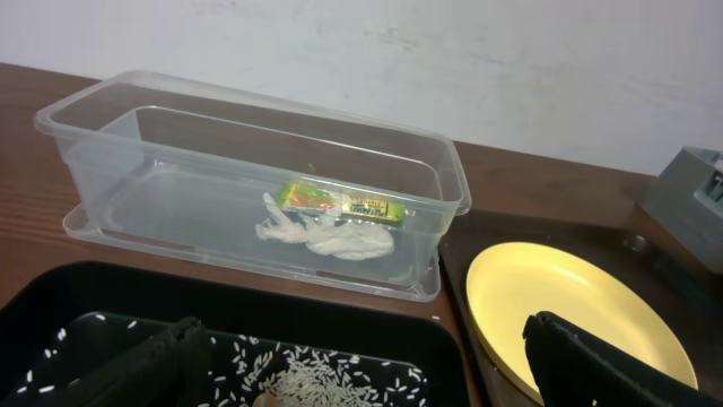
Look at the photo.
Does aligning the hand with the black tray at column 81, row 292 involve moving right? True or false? False.
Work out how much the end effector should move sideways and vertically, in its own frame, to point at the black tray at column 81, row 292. 18.3 cm left, then 8.3 cm down.
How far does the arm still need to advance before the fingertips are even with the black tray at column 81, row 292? 11.5 cm.
